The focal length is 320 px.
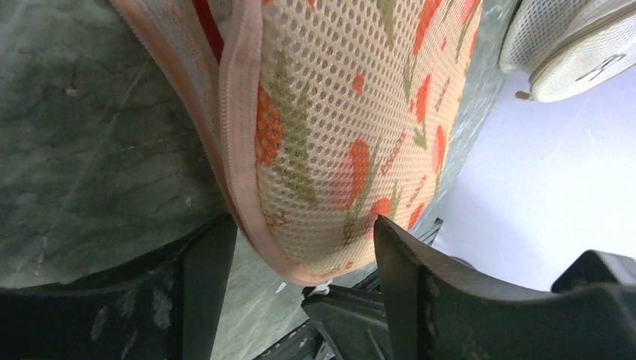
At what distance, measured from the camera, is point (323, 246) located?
13.8cm

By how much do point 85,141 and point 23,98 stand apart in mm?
18

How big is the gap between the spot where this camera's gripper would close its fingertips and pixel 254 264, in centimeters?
6.2

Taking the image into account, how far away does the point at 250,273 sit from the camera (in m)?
0.195

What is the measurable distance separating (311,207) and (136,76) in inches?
2.74

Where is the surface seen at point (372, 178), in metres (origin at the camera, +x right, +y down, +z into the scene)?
(0.024, -0.001, 0.142)

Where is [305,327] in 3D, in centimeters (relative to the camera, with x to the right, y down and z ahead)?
(-1.1, 14.0, 31.2)

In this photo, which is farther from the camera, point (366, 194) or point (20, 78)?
point (366, 194)

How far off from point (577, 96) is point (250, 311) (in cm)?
55.0

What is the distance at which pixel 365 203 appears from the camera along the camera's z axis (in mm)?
147

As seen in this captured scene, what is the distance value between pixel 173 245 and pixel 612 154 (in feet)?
1.963

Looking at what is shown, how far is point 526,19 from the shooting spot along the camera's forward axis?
0.344m

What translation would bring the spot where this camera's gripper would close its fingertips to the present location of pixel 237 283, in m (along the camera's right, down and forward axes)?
(-0.040, 0.041, 0.038)

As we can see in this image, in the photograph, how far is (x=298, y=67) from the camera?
0.086 m

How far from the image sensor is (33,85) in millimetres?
78

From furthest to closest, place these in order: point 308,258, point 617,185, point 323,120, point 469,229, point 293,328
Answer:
point 469,229, point 617,185, point 293,328, point 308,258, point 323,120

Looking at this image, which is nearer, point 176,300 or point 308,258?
point 176,300

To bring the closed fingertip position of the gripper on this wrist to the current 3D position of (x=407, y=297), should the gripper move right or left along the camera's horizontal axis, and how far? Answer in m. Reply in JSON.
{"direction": "right", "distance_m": 0.032}

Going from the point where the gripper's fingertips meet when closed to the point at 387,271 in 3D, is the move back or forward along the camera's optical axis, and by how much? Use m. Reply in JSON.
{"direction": "back", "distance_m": 0.032}

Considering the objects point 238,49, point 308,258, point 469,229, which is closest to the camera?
point 238,49

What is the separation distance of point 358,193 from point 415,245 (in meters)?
0.041

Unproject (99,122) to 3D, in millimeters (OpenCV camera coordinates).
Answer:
(-63, -17, 93)

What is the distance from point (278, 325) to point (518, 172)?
478mm

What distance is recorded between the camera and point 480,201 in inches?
22.90

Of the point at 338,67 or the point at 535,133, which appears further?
the point at 535,133

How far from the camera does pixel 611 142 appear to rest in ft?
1.518

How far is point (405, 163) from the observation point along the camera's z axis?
0.162m
